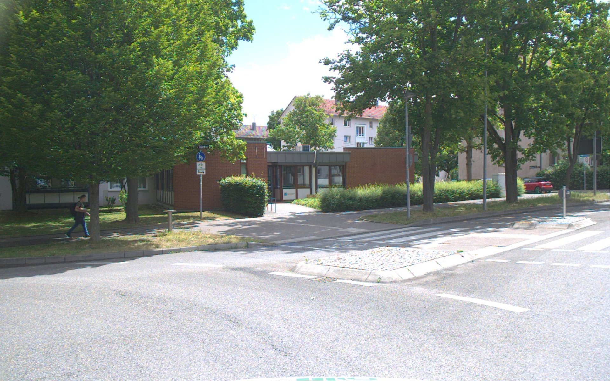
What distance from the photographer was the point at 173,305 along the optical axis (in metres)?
7.26

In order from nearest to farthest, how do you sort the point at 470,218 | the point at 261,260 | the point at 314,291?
1. the point at 314,291
2. the point at 261,260
3. the point at 470,218

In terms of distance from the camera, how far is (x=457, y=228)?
59.6ft

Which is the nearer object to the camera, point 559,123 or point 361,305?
point 361,305

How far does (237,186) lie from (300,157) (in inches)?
373

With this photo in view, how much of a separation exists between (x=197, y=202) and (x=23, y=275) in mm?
17530

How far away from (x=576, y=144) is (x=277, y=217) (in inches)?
741

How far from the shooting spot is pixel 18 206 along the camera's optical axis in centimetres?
2996

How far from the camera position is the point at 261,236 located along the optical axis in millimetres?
18109

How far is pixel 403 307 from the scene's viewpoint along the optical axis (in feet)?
22.2

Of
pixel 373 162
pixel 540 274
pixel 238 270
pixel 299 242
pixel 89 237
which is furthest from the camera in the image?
pixel 373 162

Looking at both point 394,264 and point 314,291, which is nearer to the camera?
point 314,291

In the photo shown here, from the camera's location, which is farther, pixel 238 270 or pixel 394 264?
pixel 238 270

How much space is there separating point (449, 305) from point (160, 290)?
486 cm

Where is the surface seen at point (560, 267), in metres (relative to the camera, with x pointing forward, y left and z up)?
(9.35, -4.57, -1.40)

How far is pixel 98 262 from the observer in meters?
13.5

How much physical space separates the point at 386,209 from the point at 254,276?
18498 mm

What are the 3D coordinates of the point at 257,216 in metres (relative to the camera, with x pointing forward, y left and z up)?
(25.04, 2.58, -1.34)

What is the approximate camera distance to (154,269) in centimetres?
1158

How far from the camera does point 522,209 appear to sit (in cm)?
2555

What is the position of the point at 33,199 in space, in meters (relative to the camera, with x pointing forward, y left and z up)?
(36.64, 19.74, -0.81)

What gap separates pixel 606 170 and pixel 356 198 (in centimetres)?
2986

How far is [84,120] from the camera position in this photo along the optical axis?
44.2 feet
